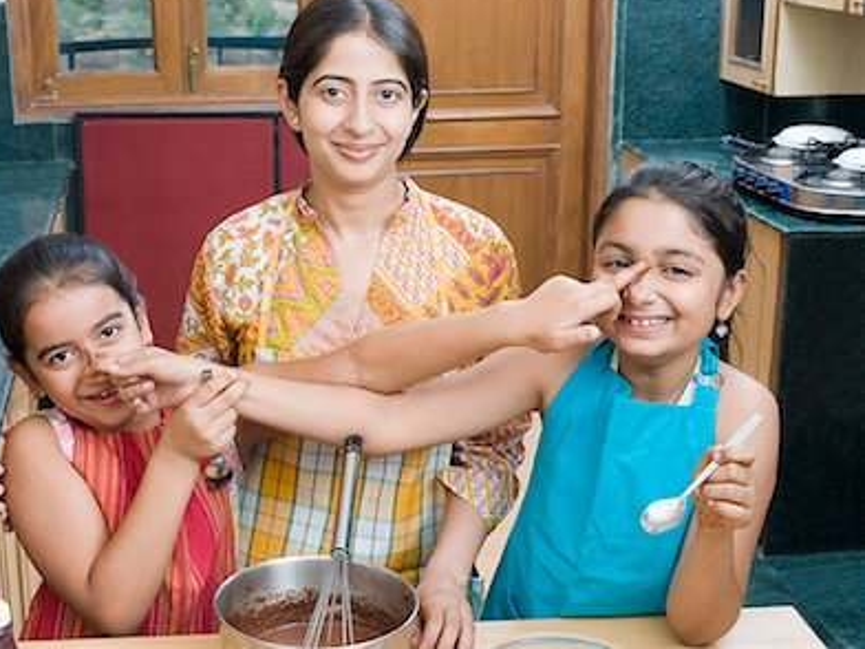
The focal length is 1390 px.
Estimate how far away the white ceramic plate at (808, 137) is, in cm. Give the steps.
Endpoints: (771, 139), (856, 139)
Physical size ~ 23.1 cm
Apparent size = 856 - 771 = 85 px
Depth = focal length * physical size / apparent size = 1390 * 23.1 / 85 = 377.8 cm
